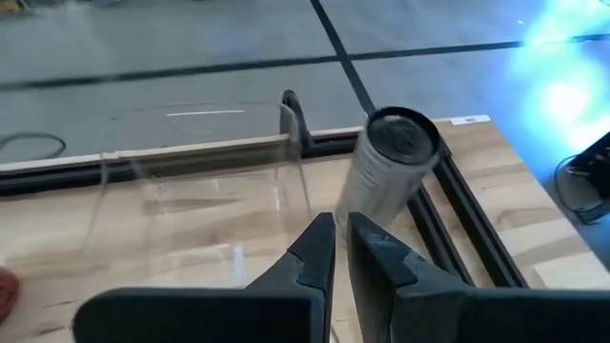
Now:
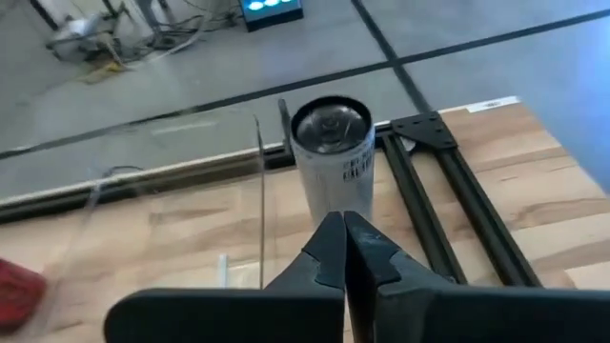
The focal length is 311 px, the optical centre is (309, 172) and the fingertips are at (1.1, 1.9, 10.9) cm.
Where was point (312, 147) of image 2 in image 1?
[390, 156]
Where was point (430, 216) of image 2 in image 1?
[434, 217]
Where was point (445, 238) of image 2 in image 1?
[449, 238]
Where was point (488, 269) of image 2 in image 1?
[478, 265]
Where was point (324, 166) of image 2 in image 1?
[398, 174]
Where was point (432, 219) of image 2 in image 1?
[436, 220]
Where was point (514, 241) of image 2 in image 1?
[501, 242]
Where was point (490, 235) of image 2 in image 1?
[482, 236]
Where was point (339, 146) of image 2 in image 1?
[412, 158]
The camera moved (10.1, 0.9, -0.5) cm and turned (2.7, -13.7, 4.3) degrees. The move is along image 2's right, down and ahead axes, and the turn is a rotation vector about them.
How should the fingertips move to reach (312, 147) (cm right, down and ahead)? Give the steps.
Same point in image 1: (390, 156)
Lens distortion: small
Without the rotation = (390, 156) rotated by (-2.7, 13.7, -4.3) degrees = (475, 160)
Parallax in x = 475 - 312 = 163 px
Pixels from centre = 475 - 309 = 166 px
Depth = (focal length * move right - pixels from centre * move ahead) / parallax = (311 * 10.1 - 166 * (-0.5)) / 163 = (3141.1 - (-83)) / 163 = 3224.1 / 163 = 19.8 cm
Right of the camera = (x - centre x) * depth / focal length = (312 - 309) * 19.8 / 311 = 0.2 cm
Down from the camera = (y - centre y) * depth / focal length = (147 - 172) * 19.8 / 311 = -1.6 cm
From the fingertips = (right, down, depth) - fingertips = (0.2, -1.6, 19.8) - (1.1, 1.9, 10.9) = (-0.9, -3.5, 8.9) cm
Between the fingers? no
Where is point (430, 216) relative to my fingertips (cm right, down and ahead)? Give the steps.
Same point in image 1: (434, 217)
Lens distortion: small
Without the rotation = (434, 217) rotated by (-2.7, 13.7, -4.3) degrees = (537, 226)
Parallax in x = 537 - 430 = 107 px
Pixels from centre = 537 - 309 = 228 px
Depth = (focal length * move right - pixels from centre * move ahead) / parallax = (311 * 10.1 - 228 * (-0.5)) / 107 = (3141.1 - (-114)) / 107 = 3255.1 / 107 = 30.4 cm
Right of the camera = (x - centre x) * depth / focal length = (430 - 309) * 30.4 / 311 = 11.8 cm
Down from the camera = (y - centre y) * depth / focal length = (216 - 172) * 30.4 / 311 = 4.3 cm
From the fingertips = (right, down, depth) - fingertips = (11.8, 4.3, 30.4) - (1.1, 1.9, 10.9) = (10.7, 2.4, 19.5) cm
Between the fingers? no
